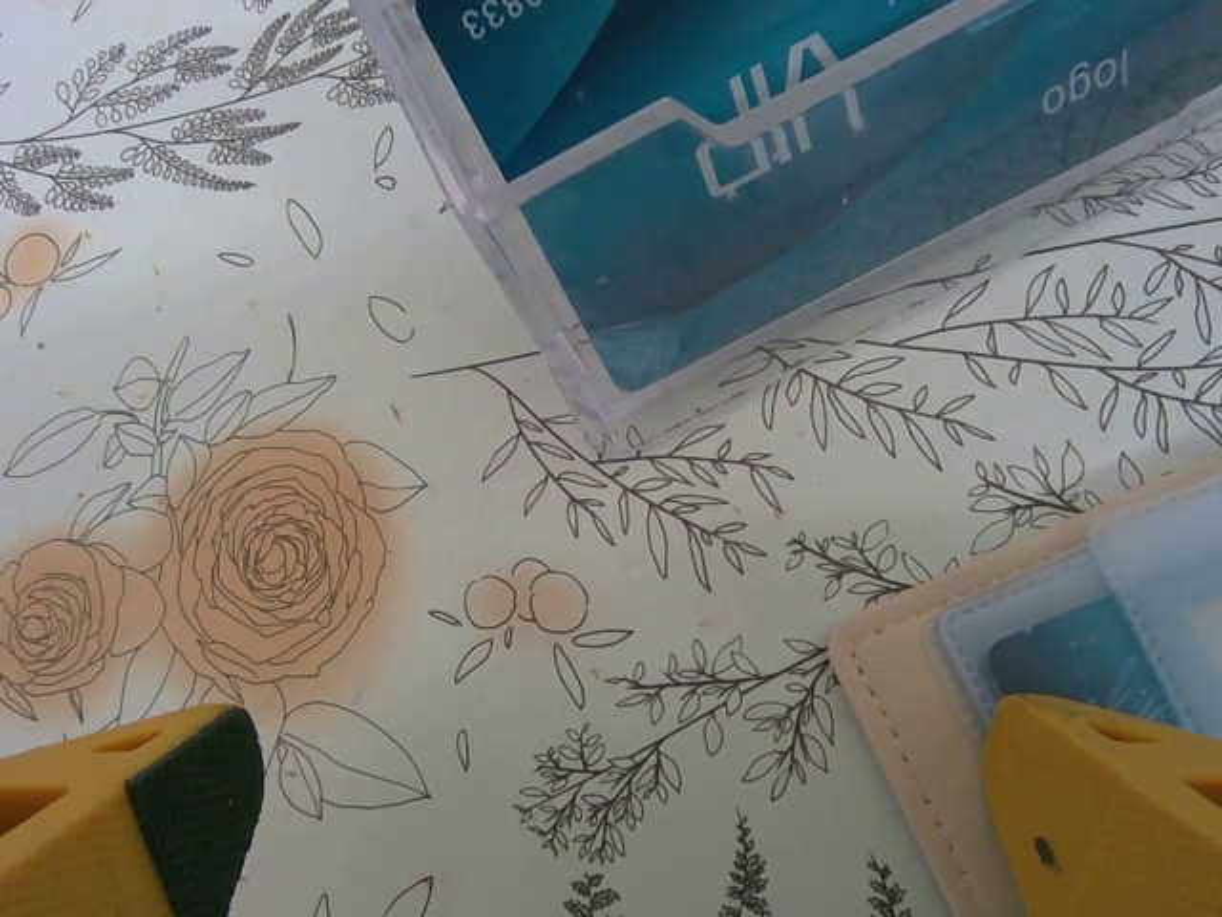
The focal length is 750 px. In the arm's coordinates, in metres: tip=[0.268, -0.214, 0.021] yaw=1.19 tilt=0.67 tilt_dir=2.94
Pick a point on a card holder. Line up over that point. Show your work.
Card holder: pixel (1096, 612)
Where the gripper would land: (633, 723)
Offset right in the image ≈ 0.062 m
Offset up in the image ≈ 0.014 m
Image right, in the arm's axes = (cos(yaw), sin(yaw)) = (cos(1.19), sin(1.19)) = (0.372, 0.928)
Image up, in the arm's axes = (-sin(yaw), cos(yaw)) = (-0.928, 0.372)
Move = offset right * image right + offset up * image up = 0.062 * (0.372, 0.928) + 0.014 * (-0.928, 0.372) = (0.010, 0.063) m
Target = tip + move = (0.268, -0.214) + (0.010, 0.063) = (0.278, -0.151) m
Length of the move = sqrt(0.010^2 + 0.063^2) = 0.064 m
Lined up before the move (within 0.02 m)? 0.064 >= 0.02, so no
